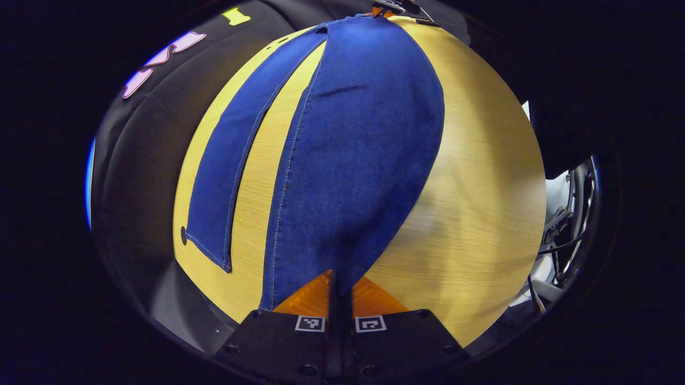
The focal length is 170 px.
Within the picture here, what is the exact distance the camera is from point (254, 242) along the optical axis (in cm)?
16.1

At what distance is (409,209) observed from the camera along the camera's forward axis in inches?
4.77

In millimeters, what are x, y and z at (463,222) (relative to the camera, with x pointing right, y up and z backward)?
(93, -24, -106)

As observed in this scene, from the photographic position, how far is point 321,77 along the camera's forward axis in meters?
0.175

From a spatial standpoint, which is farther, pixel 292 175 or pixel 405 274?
pixel 292 175

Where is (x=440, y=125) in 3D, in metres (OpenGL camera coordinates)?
(0.087, 0.070, -0.122)

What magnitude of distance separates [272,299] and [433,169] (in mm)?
211

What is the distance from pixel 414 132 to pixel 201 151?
365 mm

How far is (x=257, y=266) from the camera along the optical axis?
156 mm

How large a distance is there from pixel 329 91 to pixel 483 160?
0.178 metres

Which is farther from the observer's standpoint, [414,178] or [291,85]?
[291,85]

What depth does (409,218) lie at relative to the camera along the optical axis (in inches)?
4.72

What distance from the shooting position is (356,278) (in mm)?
119

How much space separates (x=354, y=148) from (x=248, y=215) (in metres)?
0.139

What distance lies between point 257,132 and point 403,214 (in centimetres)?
20.6

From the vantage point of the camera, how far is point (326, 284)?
0.105m

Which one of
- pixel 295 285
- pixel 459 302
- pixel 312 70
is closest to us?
pixel 459 302

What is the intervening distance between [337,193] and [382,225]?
0.047m

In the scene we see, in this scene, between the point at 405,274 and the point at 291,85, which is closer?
the point at 405,274

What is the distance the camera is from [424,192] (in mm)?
120

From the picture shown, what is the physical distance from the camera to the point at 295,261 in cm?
14.0

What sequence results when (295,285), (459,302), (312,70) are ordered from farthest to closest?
(312,70) → (295,285) → (459,302)

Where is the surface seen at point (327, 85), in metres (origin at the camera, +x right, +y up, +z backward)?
(-0.018, 0.152, -0.167)
